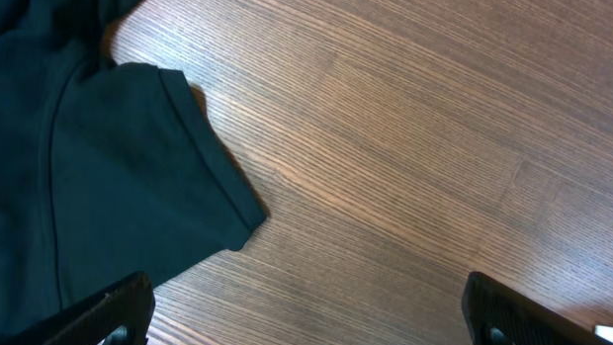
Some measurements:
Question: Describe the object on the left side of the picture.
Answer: It is a piece of dark teal fabric with visible seams, probably a garment.

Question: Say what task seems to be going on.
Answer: The gripper seems to be about to handle or fold a piece of dark fabric.

Question: Give me the range from the camera to the dark garment at (94,174). No need to be exact.
Answer: Roughly 8 inches.

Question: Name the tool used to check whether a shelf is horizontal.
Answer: A spirit level

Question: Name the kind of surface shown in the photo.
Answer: A brown wood-grain surface

